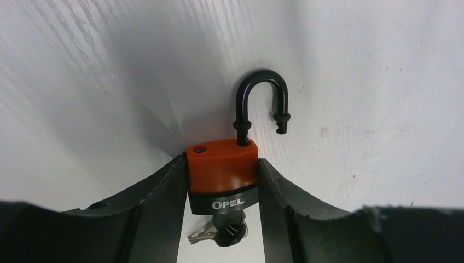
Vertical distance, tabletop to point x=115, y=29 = 0cm
